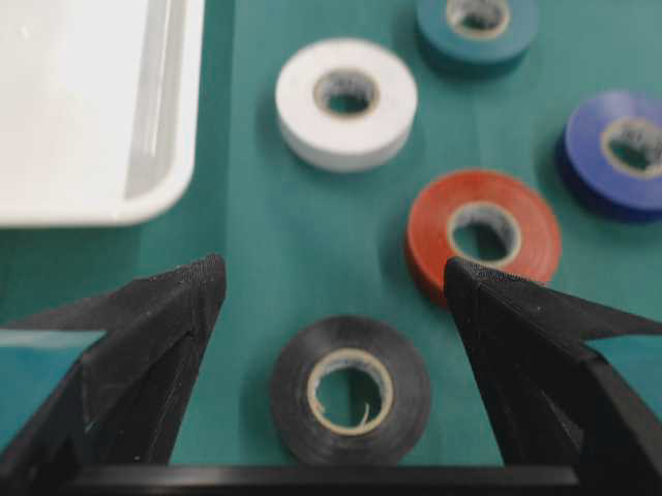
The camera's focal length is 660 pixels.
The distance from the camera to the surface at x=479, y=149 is 0.362m.
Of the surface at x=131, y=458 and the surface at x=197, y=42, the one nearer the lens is the surface at x=131, y=458.
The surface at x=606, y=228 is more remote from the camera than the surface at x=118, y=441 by 0.216m.
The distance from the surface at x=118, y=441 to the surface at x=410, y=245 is 0.207m.
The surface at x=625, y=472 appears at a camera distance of 0.085m.
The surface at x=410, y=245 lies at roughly 0.313m from the camera.
